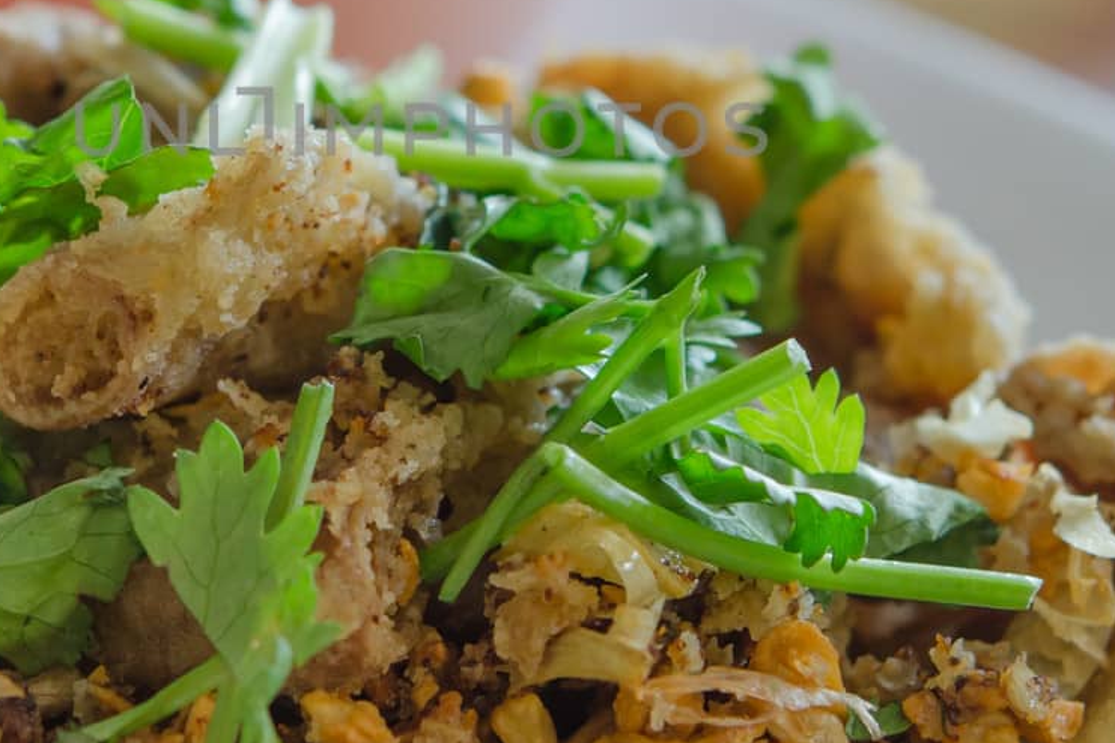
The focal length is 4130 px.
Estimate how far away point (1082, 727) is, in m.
0.321
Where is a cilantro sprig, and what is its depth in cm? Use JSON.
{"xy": [736, 474], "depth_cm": 31.6}
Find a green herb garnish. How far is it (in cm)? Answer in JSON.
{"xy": [230, 590], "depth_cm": 30.2}
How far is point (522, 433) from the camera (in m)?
0.322
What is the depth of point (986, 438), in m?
0.335
